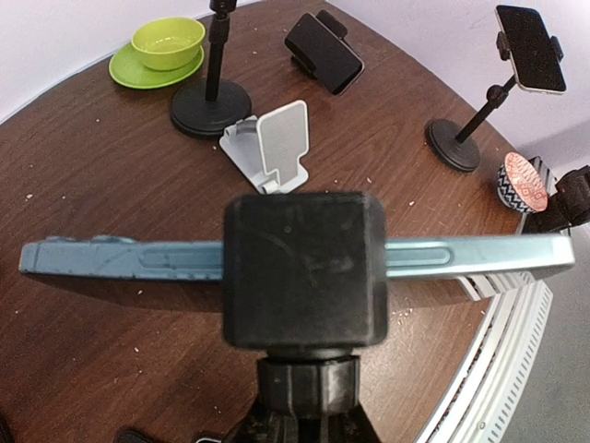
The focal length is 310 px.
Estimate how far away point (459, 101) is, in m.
0.576
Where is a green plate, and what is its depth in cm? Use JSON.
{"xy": [127, 71], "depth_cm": 37.8}
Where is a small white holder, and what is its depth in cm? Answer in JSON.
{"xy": [267, 147], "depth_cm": 30.4}
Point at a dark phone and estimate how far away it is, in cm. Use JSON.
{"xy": [316, 46], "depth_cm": 42.9}
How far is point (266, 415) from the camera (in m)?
0.066
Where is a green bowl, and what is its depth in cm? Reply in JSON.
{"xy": [167, 43], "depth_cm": 40.8}
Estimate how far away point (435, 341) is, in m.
0.337
